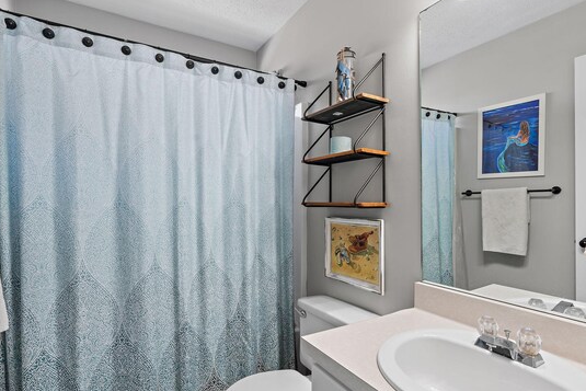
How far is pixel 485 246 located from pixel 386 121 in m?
0.65

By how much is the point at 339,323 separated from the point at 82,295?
1158 mm

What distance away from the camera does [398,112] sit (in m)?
1.32

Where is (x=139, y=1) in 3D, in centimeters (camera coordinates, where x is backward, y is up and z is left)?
(-191, 114, 91)

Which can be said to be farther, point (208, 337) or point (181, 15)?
point (181, 15)

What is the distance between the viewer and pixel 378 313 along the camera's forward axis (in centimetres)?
139

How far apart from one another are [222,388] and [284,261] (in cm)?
77

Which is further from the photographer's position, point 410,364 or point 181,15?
point 181,15

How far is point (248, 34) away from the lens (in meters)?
2.26

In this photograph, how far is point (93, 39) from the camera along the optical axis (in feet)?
4.92

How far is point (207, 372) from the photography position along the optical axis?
1646mm

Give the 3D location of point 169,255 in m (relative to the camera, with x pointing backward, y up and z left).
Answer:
(-1.60, -0.31, 0.63)

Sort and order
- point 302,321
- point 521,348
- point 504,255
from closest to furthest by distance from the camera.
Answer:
point 521,348 → point 504,255 → point 302,321

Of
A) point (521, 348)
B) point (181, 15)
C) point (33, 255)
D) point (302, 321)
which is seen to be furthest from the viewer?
point (181, 15)

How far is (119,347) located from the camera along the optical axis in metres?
1.48

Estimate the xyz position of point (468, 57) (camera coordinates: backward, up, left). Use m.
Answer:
(-1.09, 0.48, -0.61)

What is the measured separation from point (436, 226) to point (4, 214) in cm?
173

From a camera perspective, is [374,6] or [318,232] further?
[318,232]

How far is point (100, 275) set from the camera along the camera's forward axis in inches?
57.1

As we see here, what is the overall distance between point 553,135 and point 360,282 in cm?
93

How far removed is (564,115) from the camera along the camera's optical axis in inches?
33.5

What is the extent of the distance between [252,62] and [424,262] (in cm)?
204

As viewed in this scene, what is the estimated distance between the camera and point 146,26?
2152 mm
